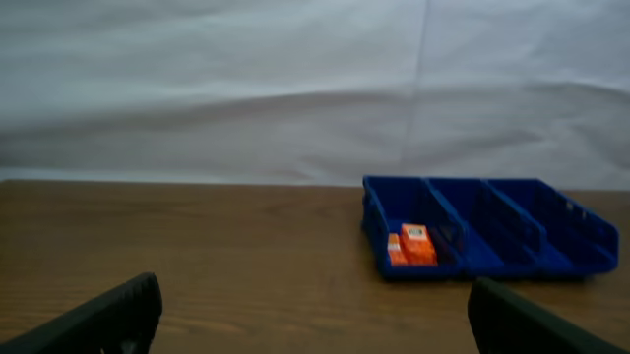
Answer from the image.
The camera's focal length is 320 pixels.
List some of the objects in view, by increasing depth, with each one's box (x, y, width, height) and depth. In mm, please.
orange box: [388, 233, 20, 33], 434 mm
orange box: [401, 224, 36, 42], 435 mm
blue plastic bin: [488, 179, 131, 97], 437 mm
blue plastic bin: [427, 178, 117, 99], 455 mm
blue plastic bin: [362, 176, 102, 103], 529 mm

